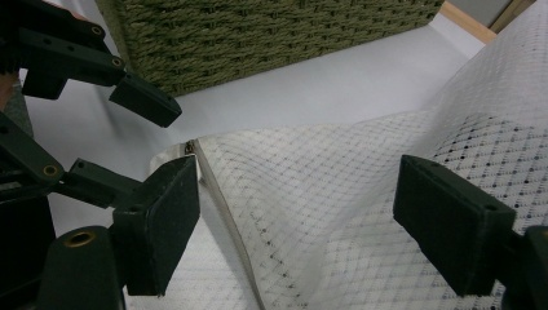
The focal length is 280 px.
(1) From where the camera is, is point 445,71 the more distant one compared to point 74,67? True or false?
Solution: True.
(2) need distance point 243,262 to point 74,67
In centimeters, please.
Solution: Point 74,67 lies at a distance from point 243,262 of about 14.6 centimeters.
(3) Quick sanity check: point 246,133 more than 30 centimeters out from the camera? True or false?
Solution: False.
